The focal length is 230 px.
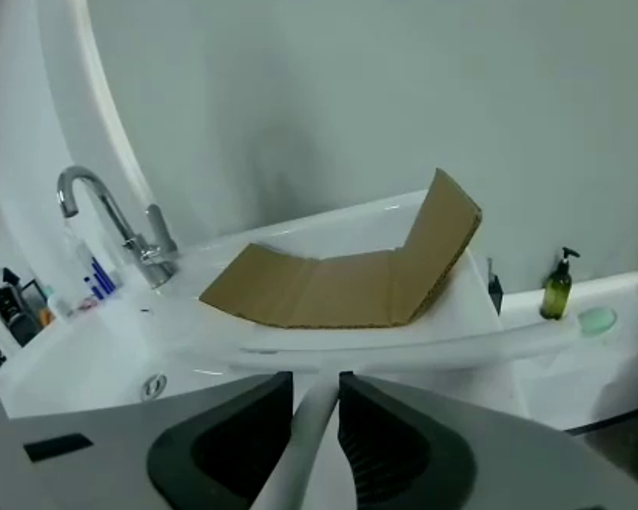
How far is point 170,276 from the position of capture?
0.415 metres

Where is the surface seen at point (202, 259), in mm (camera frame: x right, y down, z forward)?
(-212, 9, 397)

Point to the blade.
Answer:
[438,348]

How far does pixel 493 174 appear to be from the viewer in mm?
367

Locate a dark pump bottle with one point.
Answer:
[561,284]

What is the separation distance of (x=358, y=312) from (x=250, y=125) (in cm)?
45.0

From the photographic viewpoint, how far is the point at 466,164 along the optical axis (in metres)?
0.375

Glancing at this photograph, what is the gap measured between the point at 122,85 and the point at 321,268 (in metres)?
0.785

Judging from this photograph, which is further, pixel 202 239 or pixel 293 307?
pixel 202 239

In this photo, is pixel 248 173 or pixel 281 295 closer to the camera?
pixel 281 295

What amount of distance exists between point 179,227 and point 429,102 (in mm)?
732

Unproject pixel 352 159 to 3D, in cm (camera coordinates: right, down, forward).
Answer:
(6.6, -18.8, 43.5)

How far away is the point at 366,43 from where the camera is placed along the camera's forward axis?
0.316 metres

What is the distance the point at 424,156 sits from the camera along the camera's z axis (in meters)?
0.392

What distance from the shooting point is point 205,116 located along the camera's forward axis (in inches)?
18.16

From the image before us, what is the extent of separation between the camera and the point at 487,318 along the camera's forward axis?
0.153 metres

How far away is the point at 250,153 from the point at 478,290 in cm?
49.6

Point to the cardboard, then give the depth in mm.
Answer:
(345, 273), 264 mm

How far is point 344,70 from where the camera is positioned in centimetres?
35.1

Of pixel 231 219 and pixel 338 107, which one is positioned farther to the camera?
pixel 231 219
